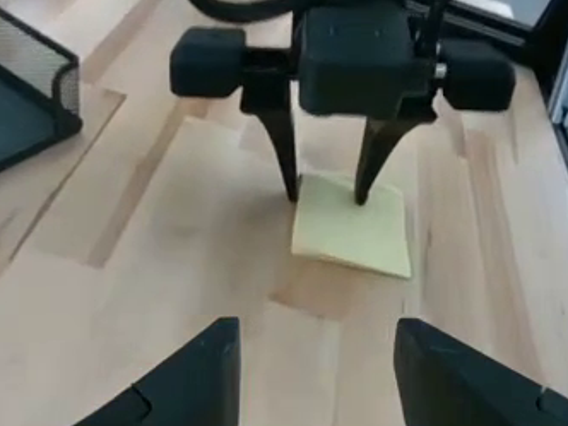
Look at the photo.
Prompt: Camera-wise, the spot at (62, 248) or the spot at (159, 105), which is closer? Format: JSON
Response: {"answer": "spot at (62, 248)"}

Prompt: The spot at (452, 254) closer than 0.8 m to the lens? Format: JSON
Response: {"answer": true}

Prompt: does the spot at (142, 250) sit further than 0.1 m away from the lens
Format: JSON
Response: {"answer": true}

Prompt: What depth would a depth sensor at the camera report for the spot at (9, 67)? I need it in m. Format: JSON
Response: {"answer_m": 0.380}

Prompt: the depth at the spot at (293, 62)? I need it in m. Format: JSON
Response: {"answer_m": 0.309}

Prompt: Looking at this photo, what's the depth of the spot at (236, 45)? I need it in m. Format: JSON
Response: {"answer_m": 0.312}

